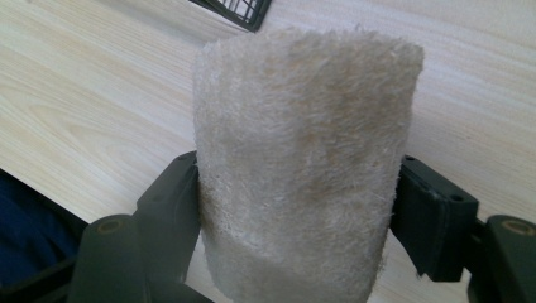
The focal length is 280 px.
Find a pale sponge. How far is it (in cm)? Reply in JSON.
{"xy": [304, 92], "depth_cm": 5.6}
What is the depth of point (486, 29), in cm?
13.3
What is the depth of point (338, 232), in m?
0.069
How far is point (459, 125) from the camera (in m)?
0.144
